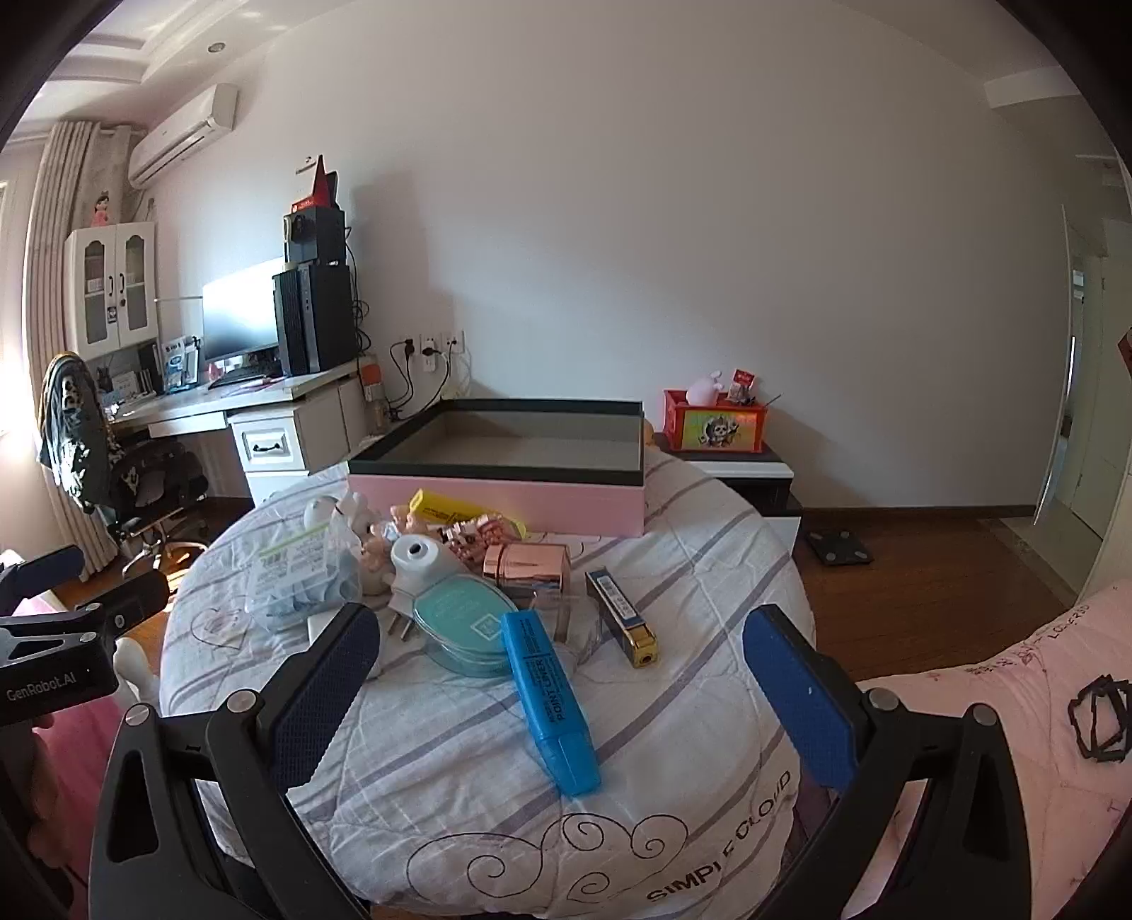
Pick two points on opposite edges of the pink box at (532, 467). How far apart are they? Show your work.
True size ≈ 31.1 cm
Edges: (349, 465), (643, 469)
Size in the image = √((643 − 349)² + (469 − 465)²) = 294 px
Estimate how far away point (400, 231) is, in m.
1.360
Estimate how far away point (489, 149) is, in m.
1.228
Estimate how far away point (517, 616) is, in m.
0.229
